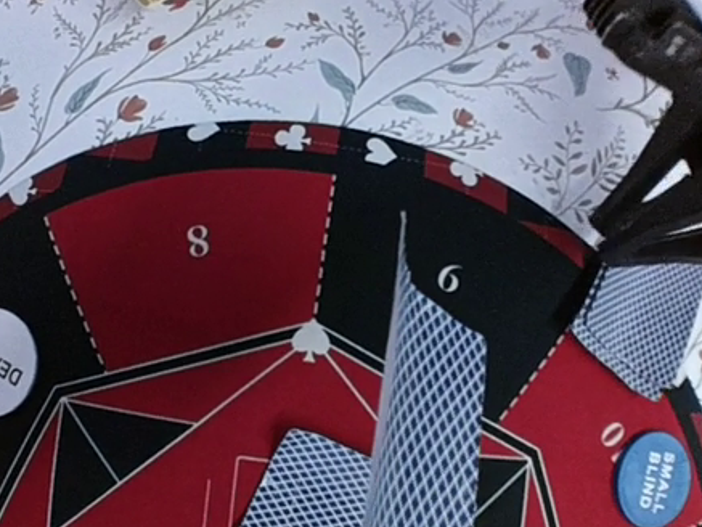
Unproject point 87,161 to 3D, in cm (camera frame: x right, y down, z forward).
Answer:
(-12.2, -4.9, 23.2)

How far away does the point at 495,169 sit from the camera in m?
0.263

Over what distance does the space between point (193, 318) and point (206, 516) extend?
0.265ft

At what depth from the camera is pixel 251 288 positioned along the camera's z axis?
226 millimetres

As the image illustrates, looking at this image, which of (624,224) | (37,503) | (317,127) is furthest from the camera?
(317,127)

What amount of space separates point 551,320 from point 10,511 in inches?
10.08

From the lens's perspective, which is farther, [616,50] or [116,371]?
[116,371]

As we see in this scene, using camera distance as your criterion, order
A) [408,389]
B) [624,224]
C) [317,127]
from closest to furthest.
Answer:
1. [408,389]
2. [624,224]
3. [317,127]

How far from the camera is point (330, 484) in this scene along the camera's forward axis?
0.670 feet

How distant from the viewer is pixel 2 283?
0.210 m

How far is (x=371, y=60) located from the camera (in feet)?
0.892

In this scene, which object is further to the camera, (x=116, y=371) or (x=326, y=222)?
(x=326, y=222)

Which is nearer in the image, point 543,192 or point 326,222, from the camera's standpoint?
point 326,222

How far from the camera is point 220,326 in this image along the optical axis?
21.9 centimetres

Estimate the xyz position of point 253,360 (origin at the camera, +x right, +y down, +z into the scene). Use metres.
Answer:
(-0.040, 0.039, 0.217)

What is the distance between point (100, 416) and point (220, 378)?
0.176 feet

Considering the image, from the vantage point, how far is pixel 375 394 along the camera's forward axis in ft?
0.723

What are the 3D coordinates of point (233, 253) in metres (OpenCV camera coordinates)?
(-0.050, -0.005, 0.229)

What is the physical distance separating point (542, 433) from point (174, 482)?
0.521 feet

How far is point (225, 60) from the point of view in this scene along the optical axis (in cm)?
26.0

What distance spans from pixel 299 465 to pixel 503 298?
11.6cm

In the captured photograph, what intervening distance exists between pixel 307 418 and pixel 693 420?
19.7cm

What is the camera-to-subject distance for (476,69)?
0.280m
